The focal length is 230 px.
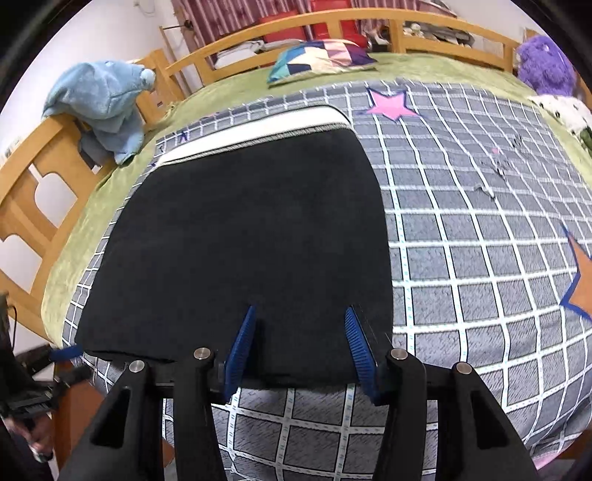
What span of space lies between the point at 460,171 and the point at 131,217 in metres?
0.425

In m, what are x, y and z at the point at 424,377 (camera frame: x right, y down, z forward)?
(0.042, 0.042, 0.061)

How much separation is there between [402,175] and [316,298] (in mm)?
191

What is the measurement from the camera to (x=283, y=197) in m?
0.191

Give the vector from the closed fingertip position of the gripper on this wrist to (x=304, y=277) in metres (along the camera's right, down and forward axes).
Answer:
(0.002, -0.020, 0.022)

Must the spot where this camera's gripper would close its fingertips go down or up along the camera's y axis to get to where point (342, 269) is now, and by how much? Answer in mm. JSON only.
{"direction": "up", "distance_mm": 25}

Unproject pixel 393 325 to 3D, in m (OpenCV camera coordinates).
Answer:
(0.070, 0.055, 0.155)

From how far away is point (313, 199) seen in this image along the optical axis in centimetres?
18.3

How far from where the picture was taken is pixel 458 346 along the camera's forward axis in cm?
13.0

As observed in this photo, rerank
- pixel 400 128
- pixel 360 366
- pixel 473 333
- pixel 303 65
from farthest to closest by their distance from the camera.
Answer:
pixel 303 65 > pixel 400 128 > pixel 473 333 > pixel 360 366

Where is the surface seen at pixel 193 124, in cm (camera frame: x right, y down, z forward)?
(-26.9, -32.0, 46.2)

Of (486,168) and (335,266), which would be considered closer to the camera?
(335,266)

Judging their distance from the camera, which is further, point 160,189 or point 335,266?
point 160,189

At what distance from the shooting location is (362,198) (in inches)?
6.92

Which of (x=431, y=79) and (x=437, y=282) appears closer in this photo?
(x=437, y=282)

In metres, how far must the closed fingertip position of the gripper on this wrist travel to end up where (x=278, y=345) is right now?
0.026

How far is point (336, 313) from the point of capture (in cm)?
13.7

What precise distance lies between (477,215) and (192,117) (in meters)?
0.863

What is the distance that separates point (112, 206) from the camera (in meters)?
0.433

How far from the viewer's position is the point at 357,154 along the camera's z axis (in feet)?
0.663

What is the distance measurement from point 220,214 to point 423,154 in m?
0.265

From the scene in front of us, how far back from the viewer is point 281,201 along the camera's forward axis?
18.9cm

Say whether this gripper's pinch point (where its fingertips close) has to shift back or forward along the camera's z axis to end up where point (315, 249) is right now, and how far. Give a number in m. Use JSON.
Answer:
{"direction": "forward", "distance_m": 0.031}

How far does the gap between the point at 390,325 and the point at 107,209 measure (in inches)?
26.18

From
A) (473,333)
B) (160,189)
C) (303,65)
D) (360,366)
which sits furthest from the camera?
(303,65)

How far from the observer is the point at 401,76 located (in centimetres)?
48.0
